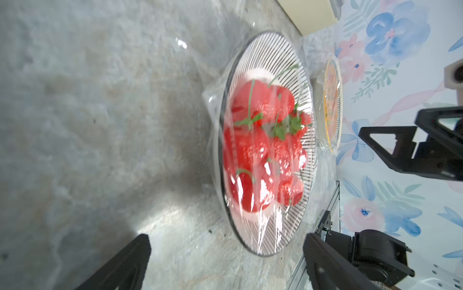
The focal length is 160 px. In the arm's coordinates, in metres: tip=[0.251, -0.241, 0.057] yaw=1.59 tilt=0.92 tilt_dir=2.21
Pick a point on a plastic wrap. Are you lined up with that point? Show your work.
Plastic wrap: pixel (258, 99)
Spot straight below the gripper: (186, 218)
Offset right in the image ≈ 0.047 m
Offset up in the image ≈ 0.089 m
Image right, in the arm's axes = (cos(yaw), sin(yaw)) = (cos(1.59), sin(1.59)) = (-0.019, 1.000)
Image up, in the arm's axes = (-sin(yaw), cos(yaw)) = (-1.000, -0.019)
Move = offset right × image right + offset up × image up = 0.047 × (-0.019, 1.000) + 0.089 × (-1.000, -0.019) = (-0.090, 0.045) m
Goal = tip + move = (0.251, -0.241) + (-0.090, 0.045) = (0.161, -0.196) m
Length of the move = √((-0.090)² + 0.045²) = 0.101 m
Lined up (within 0.02 m)? 0.101 ≥ 0.02, so no
